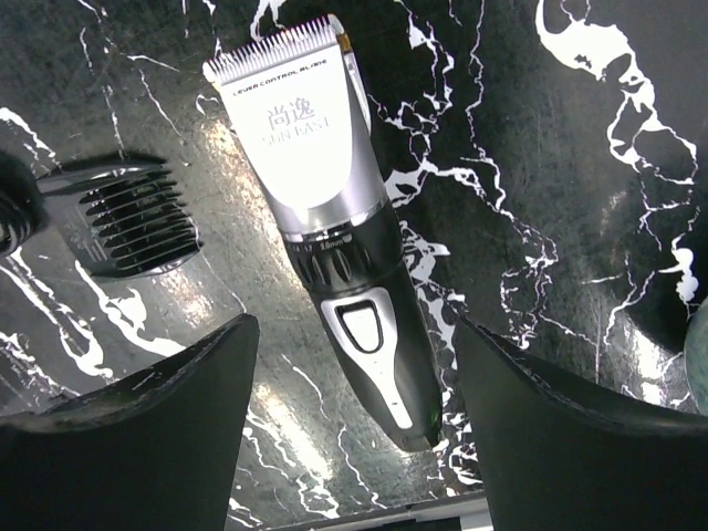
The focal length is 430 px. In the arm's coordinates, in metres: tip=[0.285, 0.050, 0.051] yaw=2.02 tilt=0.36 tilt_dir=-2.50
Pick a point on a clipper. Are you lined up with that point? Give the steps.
Clipper: pixel (291, 87)
Spot straight below the gripper: (353, 322)
Offset right in the image ~ -0.018 m
Offset up in the image ~ 0.074 m
Image right, in the arm's axes = (cos(yaw), sin(yaw)) = (cos(2.02), sin(2.02)) = (-0.434, 0.901)
Image up, in the arm's axes = (-sin(yaw), cos(yaw)) = (-0.901, -0.434)
Move = offset right * image right + offset up * image up = -0.018 * (-0.434, 0.901) + 0.074 * (-0.901, -0.434) = (-0.059, -0.048) m
Goal = tip + move = (0.285, 0.050) + (-0.059, -0.048) = (0.226, 0.002) m
Length of the move = sqrt((-0.059)**2 + (-0.048)**2) = 0.076 m
Lined up (within 0.02 m)? 0.076 >= 0.02, so no
